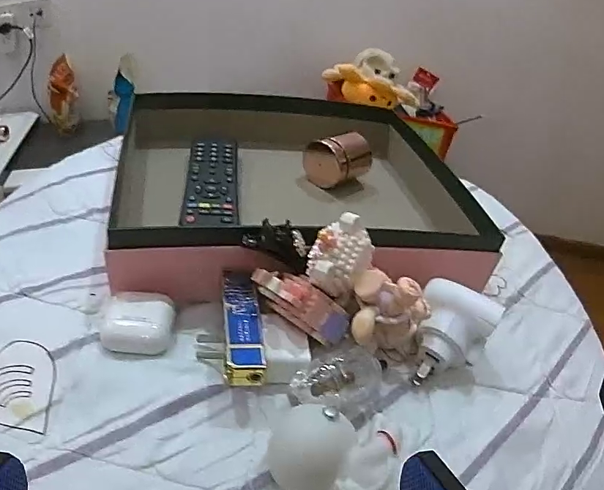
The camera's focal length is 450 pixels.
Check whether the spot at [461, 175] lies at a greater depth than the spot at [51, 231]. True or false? true
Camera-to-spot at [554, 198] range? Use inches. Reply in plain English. Somewhere near 69.4 inches.
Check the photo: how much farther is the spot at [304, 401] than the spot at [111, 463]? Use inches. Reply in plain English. Estimated 1.6 inches.
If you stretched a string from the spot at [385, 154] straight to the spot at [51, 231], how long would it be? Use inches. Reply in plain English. Roughly 14.1 inches in a straight line.
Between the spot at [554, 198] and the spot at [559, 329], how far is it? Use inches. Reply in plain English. roughly 67.0 inches
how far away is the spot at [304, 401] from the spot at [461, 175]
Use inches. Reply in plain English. Roughly 60.7 inches in a straight line.
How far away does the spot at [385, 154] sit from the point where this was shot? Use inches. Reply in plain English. That's 19.9 inches.
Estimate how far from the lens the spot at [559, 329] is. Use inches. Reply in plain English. Depth: 13.6 inches.
